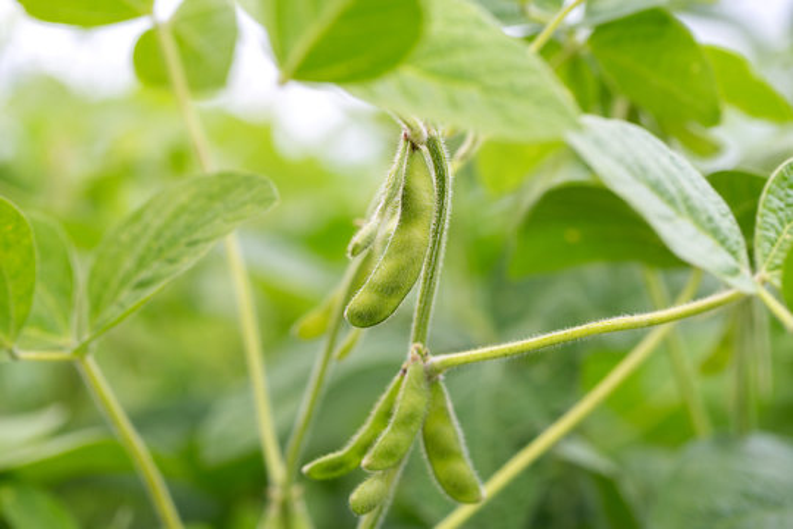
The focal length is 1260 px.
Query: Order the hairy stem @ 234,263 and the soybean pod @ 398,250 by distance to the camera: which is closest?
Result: soybean pod
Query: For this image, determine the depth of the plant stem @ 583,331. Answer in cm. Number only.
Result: 31.8
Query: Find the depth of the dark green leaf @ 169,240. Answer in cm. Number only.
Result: 36.7
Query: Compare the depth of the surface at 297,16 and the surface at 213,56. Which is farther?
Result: surface at 213,56
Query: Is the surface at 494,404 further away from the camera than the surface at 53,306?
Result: Yes
